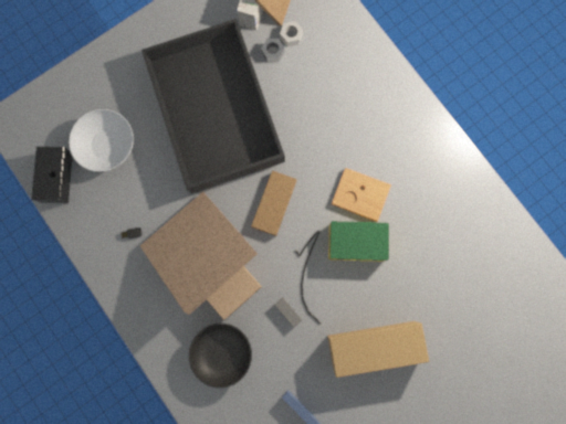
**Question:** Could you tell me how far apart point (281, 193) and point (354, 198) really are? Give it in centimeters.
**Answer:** 13

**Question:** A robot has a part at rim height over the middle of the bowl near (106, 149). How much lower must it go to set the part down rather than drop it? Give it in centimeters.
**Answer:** 3

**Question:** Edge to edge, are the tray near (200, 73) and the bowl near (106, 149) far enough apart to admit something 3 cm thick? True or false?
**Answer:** true

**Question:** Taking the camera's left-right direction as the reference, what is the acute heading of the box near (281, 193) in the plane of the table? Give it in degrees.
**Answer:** 70

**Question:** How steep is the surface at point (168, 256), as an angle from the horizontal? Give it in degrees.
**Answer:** 29

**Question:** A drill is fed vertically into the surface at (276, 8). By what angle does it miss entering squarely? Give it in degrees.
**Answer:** 56

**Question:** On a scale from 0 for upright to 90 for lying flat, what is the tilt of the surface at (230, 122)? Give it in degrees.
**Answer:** 90

